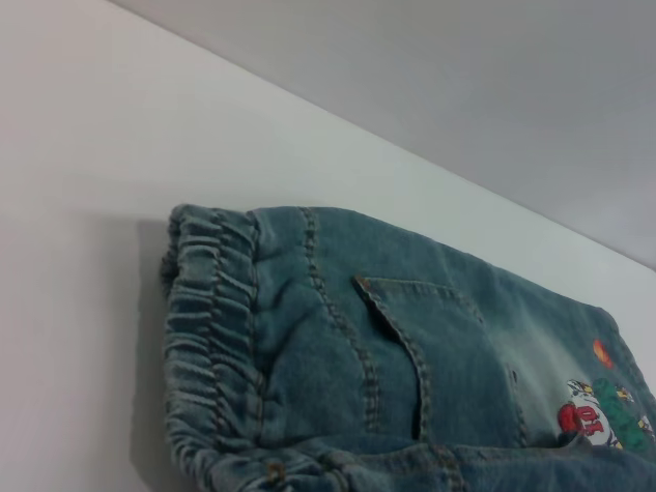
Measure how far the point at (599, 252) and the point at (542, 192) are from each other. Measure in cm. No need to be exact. 15 cm
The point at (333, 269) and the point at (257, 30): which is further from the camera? the point at (257, 30)
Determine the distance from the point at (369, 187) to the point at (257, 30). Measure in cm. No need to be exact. 13 cm
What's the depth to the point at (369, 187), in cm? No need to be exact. 44 cm
